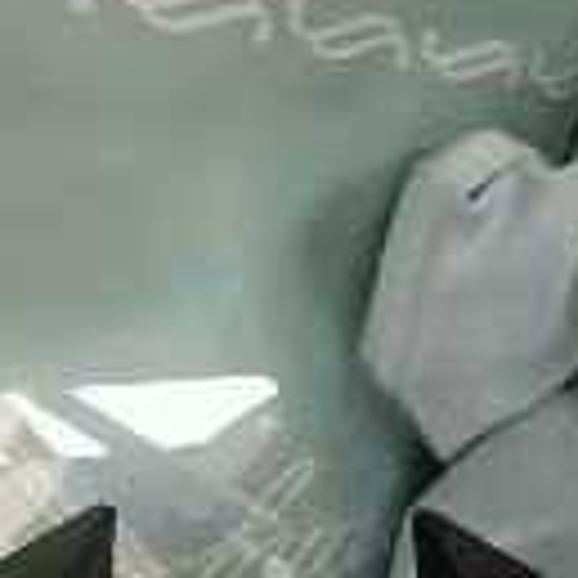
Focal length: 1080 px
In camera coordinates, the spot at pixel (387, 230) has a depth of 23.5 cm.
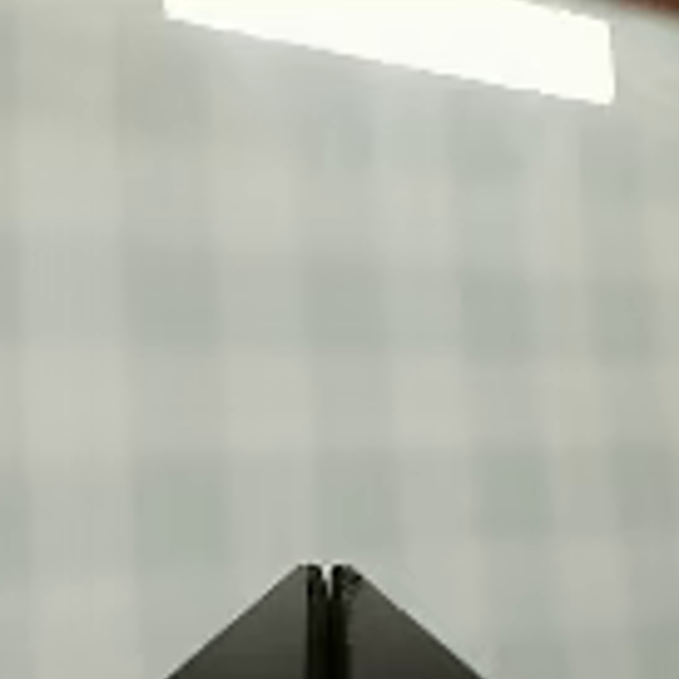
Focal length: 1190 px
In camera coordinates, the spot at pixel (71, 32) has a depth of 49.3 cm.
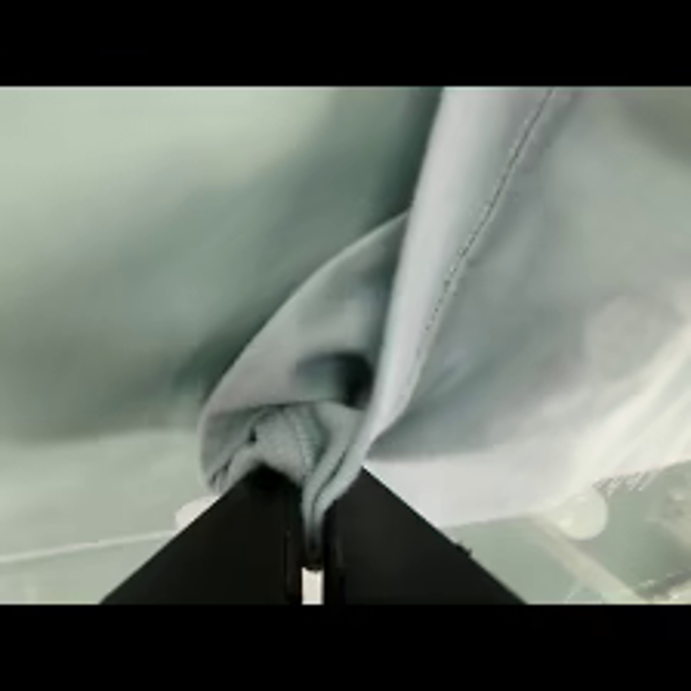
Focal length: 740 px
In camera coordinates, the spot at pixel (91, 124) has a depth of 11.2 cm.
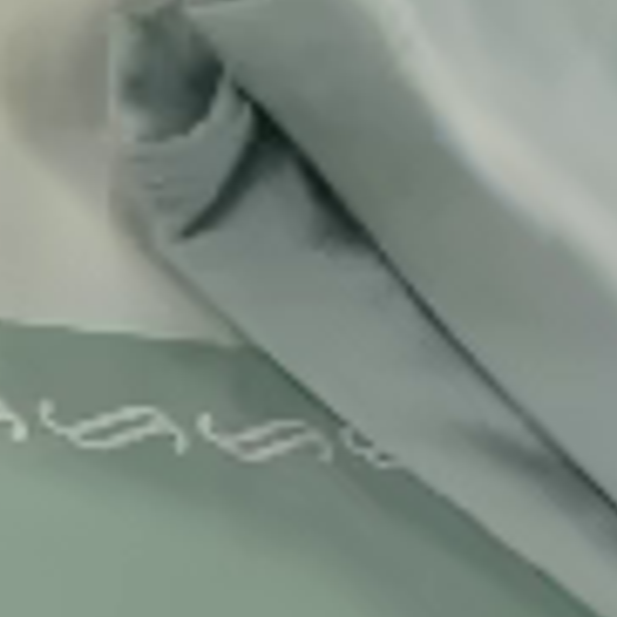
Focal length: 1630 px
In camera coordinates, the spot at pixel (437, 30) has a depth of 36.5 cm.
